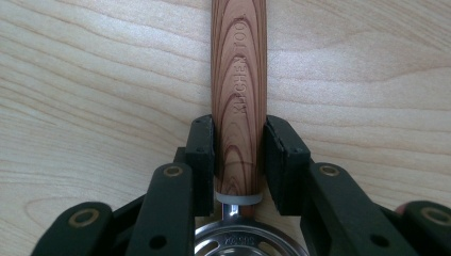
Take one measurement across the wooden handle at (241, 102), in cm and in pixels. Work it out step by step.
Actual size ~ 2.0 cm
Edge pixels: (212, 102), (265, 102)
Size in the image = 265 - 212 = 53 px
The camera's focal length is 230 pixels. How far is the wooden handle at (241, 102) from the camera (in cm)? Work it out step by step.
Distance from the camera = focal length * actual size / size in the image = 230 * 2.0 / 53 = 8.7 cm
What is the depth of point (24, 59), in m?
0.106
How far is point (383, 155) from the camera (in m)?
0.113
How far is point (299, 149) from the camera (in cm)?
7.3
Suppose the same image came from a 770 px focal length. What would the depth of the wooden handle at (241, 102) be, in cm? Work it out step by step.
Distance from the camera = focal length * actual size / size in the image = 770 * 2.0 / 53 = 29.1 cm
